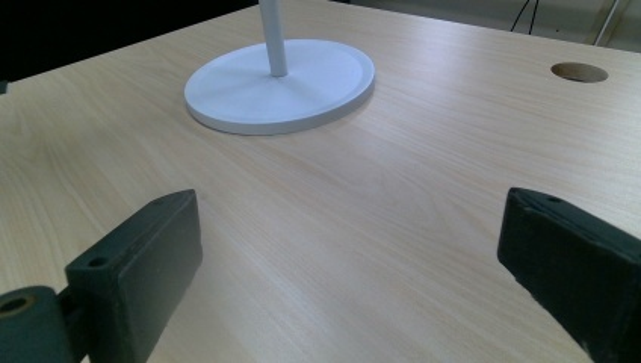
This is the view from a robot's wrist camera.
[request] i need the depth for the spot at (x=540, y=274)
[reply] The camera is separated from the spot at (x=540, y=274) by 7.8 centimetres.
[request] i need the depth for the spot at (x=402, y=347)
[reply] The camera is separated from the spot at (x=402, y=347) by 15.3 centimetres.
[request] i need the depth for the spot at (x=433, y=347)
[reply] The camera is separated from the spot at (x=433, y=347) by 15.2 centimetres.
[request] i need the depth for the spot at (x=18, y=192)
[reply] The camera is separated from the spot at (x=18, y=192) by 25.9 centimetres.
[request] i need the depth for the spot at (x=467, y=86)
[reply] The camera is separated from the spot at (x=467, y=86) by 33.2 centimetres.
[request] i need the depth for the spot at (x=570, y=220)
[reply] The camera is separated from the spot at (x=570, y=220) by 7.1 centimetres.
